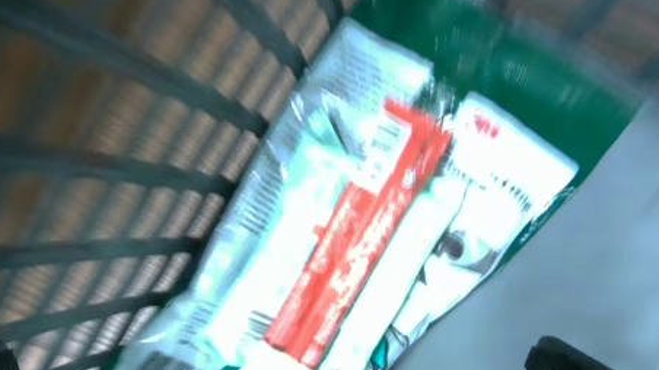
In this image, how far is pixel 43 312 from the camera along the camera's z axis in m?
0.169

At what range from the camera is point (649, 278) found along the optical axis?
22.3 centimetres

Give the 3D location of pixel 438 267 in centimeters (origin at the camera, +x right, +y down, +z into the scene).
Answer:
(4.9, 3.8, 22.2)

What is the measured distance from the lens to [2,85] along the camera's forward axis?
0.106 m

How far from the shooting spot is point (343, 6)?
0.227 metres

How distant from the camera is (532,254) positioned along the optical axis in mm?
230

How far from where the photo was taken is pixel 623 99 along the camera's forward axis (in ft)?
0.723

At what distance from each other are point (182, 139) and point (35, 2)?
87 millimetres

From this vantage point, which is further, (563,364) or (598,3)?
(598,3)

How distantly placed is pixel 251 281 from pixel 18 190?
0.380 feet

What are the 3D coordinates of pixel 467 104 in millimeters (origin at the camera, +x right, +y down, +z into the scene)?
(63, -37, 225)

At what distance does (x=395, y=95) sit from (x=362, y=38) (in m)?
0.033

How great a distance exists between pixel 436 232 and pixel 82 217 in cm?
14.7

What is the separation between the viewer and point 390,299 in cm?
21.3

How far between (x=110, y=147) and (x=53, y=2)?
55 mm

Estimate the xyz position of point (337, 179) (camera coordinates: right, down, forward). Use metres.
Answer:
(0.003, -0.002, 0.213)

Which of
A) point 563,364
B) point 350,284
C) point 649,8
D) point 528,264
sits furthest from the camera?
point 528,264

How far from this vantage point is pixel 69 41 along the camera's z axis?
117 millimetres

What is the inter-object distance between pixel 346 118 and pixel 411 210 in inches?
2.10

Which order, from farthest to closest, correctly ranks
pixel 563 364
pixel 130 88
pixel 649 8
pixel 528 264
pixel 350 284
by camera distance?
pixel 528 264, pixel 350 284, pixel 649 8, pixel 130 88, pixel 563 364

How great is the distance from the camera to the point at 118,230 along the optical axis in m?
0.182

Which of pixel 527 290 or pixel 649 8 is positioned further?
pixel 527 290

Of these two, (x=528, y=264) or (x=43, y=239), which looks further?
(x=528, y=264)
